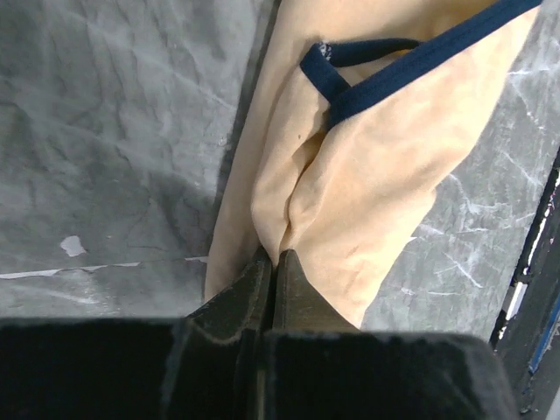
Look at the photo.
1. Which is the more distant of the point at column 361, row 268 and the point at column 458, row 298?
The point at column 458, row 298 is more distant.
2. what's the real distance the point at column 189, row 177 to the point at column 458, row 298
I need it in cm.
Just about 18.4 centimeters.
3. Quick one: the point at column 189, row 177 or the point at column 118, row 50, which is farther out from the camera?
Probably the point at column 189, row 177.
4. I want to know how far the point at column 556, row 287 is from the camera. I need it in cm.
Approximately 27.3 centimeters.
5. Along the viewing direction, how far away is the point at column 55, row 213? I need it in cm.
That's 11.9 centimeters.
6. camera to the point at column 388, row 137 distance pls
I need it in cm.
Somewhere near 13.0 centimeters.
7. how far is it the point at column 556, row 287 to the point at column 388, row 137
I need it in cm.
It comes to 23.7 centimeters.
